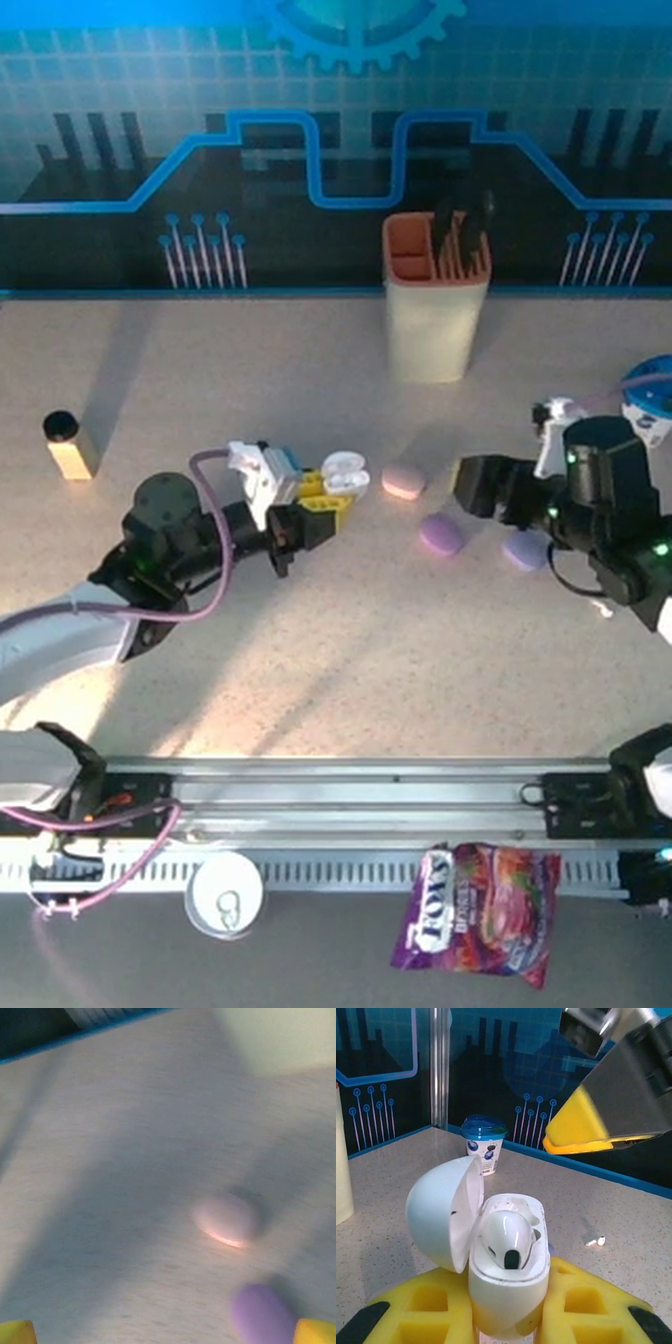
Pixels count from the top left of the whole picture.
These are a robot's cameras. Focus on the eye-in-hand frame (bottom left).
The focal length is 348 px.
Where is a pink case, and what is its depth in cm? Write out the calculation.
Pixel: (226, 1217)
Edges: (215, 1239), (236, 1197)
Size in pixels = √((236 − 215)² + (1239 − 1197)²) = 47 px
Real size ≈ 4.2 cm
Depth = focal length × real size / size in pixels = 348 × 4.2 / 47 = 31.1 cm
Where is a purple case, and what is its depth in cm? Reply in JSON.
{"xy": [263, 1321], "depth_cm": 25.7}
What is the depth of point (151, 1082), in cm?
47.8
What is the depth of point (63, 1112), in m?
0.556
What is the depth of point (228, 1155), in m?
0.366
